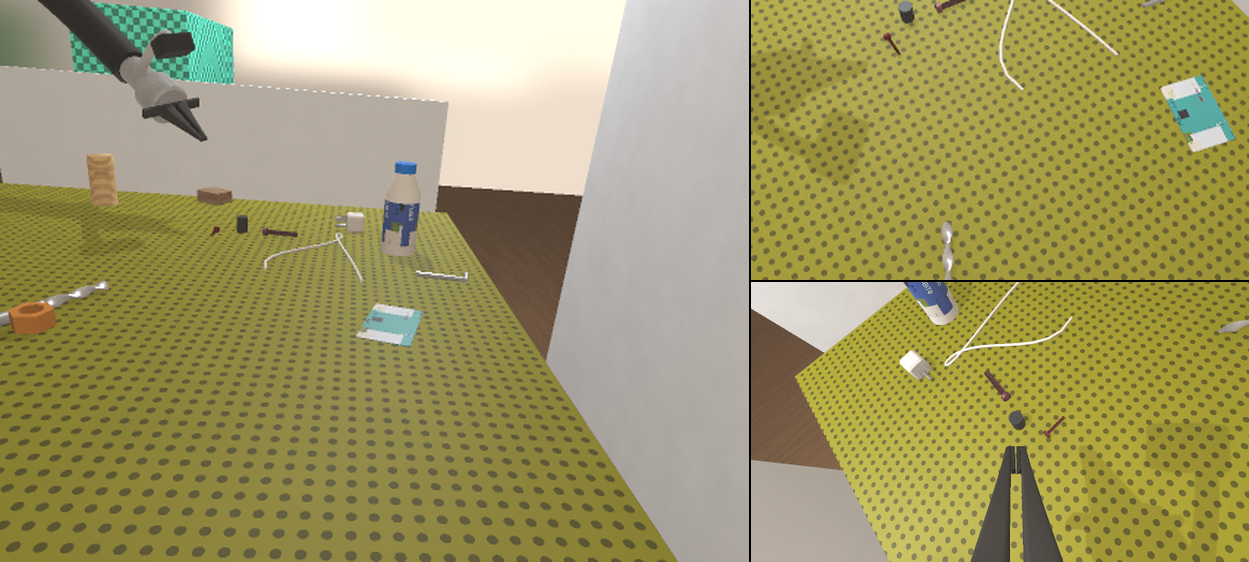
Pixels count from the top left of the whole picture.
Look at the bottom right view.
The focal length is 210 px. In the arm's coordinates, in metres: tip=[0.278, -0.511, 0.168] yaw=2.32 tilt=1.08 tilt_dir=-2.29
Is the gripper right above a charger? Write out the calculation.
Charger: at (916, 365)
Going straight down, the gripper lands at: (1038, 472)
Error right in the image ≈ -0.160 m
Error up in the image ≈ 0.148 m
Image right, in the arm's axes = (cos(yaw), sin(yaw)) = (cos(2.32), sin(2.32)) = (-0.681, 0.732)
Image up, in the arm's axes = (-sin(yaw), cos(yaw)) = (-0.732, -0.681)
Move = error right * image right + error up * image up = -0.160 * (-0.681, 0.732) + 0.148 * (-0.732, -0.681) = (0.001, -0.218) m
Target = tip + move = (0.278, -0.511) + (0.001, -0.218) = (0.279, -0.729) m
Length of the move = sqrt(0.001^2 + (-0.218)^2) = 0.218 m
Lined up (within 0.02 m)? 0.218 >= 0.02, so no
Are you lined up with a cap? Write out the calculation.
Cap: at (1016, 420)
Going straight down, the gripper lands at: (1038, 472)
Error right in the image ≈ -0.020 m
Error up in the image ≈ 0.057 m
Image right, in the arm's axes = (cos(yaw), sin(yaw)) = (cos(2.32), sin(2.32)) = (-0.681, 0.732)
Image up, in the arm's axes = (-sin(yaw), cos(yaw)) = (-0.732, -0.681)
Move = error right * image right + error up * image up = -0.020 * (-0.681, 0.732) + 0.057 * (-0.732, -0.681) = (-0.028, -0.053) m
Target = tip + move = (0.278, -0.511) + (-0.028, -0.053) = (0.250, -0.564) m
Length of the move = sqrt((-0.028)^2 + (-0.053)^2) = 0.060 m
Lined up (within 0.02 m)? 0.060 >= 0.02, so no
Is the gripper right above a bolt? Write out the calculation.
Bolt: at (1053, 427)
Going straight down, the gripper lands at: (1038, 472)
Error right in the image ≈ 0.021 m
Error up in the image ≈ 0.050 m
Image right, in the arm's axes = (cos(yaw), sin(yaw)) = (cos(2.32), sin(2.32)) = (-0.681, 0.732)
Image up, in the arm's axes = (-sin(yaw), cos(yaw)) = (-0.732, -0.681)
Move = error right * image right + error up * image up = 0.021 * (-0.681, 0.732) + 0.050 * (-0.732, -0.681) = (-0.051, -0.019) m
Target = tip + move = (0.278, -0.511) + (-0.051, -0.019) = (0.227, -0.530) m
Length of the move = sqrt((-0.051)^2 + (-0.019)^2) = 0.054 m
Lined up (within 0.02 m)? 0.054 >= 0.02, so no
